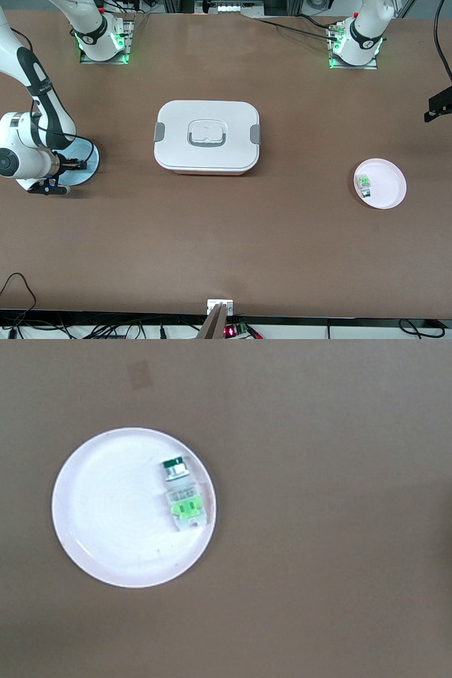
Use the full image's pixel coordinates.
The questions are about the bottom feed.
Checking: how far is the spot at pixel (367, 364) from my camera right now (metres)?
0.589 metres
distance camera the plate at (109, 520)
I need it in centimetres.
58.2 centimetres
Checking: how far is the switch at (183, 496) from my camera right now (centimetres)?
56.2 centimetres
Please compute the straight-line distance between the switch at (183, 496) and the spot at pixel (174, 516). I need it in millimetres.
36 millimetres
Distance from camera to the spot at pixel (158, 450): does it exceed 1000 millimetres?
no
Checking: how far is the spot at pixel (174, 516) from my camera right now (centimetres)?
58.6 centimetres
